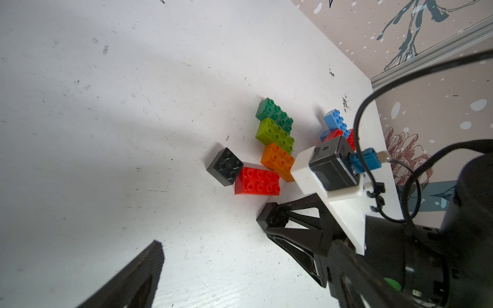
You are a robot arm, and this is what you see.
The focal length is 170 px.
**Question:** Would moving the gripper 10 cm in its pointing direction leave it still before the orange brick near <278, 161>? True or false?
**Answer:** true

**Question:** Could you tell me how far to the left or right the orange brick near <278, 161> is from the fingers in cm?
**Answer:** right: 4.9

